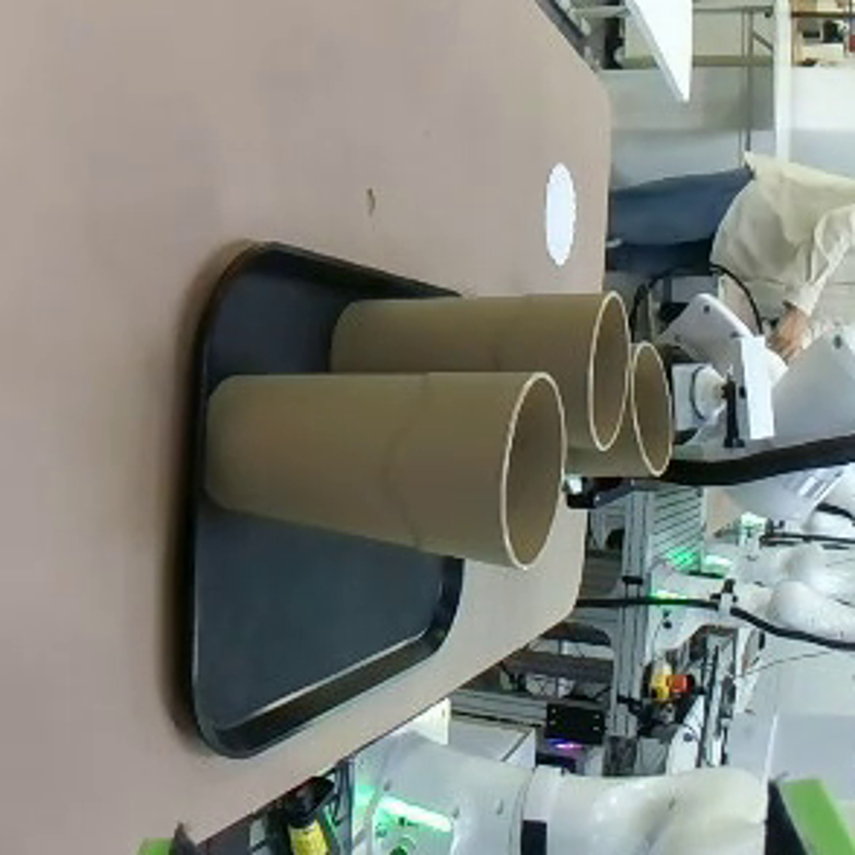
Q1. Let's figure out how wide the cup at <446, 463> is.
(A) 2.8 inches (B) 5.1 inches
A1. (A) 2.8 inches

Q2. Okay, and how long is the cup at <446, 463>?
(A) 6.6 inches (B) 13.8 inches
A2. (A) 6.6 inches

